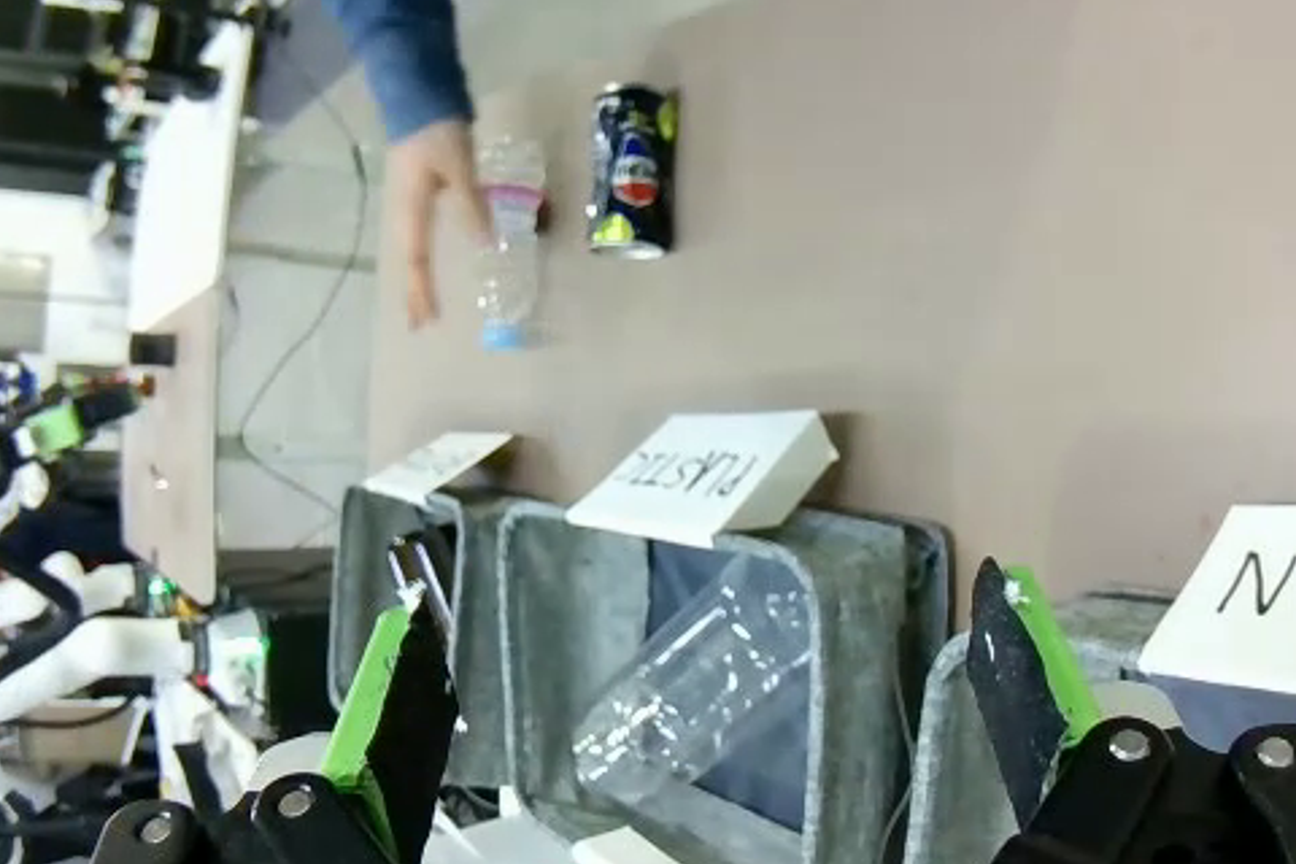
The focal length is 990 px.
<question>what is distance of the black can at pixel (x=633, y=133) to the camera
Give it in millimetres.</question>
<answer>635 mm</answer>
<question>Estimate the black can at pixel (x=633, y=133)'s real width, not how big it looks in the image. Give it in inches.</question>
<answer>2.1 in</answer>
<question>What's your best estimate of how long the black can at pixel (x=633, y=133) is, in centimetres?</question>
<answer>11.6 cm</answer>
